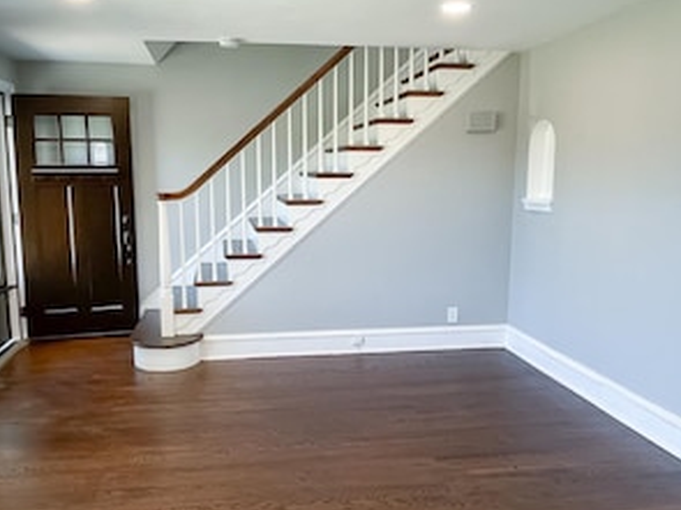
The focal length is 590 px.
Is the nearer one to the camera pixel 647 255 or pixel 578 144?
pixel 647 255

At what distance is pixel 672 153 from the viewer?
3.19 metres

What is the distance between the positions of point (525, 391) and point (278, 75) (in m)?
3.64

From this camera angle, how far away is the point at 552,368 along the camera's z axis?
4394mm

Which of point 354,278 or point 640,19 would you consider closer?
point 640,19

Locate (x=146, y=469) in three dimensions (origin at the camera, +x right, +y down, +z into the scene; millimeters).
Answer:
(-979, 1081, 2890)

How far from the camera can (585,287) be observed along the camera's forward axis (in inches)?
159

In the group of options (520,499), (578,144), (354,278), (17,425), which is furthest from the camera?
(354,278)

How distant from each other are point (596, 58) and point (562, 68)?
0.42 metres

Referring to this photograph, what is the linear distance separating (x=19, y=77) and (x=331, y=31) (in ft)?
10.1

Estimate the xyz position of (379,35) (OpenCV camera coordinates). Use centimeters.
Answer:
(26, -148, 405)

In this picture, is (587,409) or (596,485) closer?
(596,485)

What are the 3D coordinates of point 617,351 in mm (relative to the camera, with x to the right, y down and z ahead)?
(1692, 600, 3692)

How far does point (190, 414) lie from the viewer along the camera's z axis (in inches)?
142

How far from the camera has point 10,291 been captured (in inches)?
193

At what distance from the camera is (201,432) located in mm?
3339

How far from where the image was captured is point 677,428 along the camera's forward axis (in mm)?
3178

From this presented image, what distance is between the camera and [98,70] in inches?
210

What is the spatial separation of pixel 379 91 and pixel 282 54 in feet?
3.54

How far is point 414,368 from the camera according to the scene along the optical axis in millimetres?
4550

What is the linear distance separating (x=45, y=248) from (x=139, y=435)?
2468 millimetres

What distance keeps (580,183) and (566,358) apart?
1234 mm

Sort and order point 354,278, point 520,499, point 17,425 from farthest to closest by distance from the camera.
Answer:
point 354,278
point 17,425
point 520,499
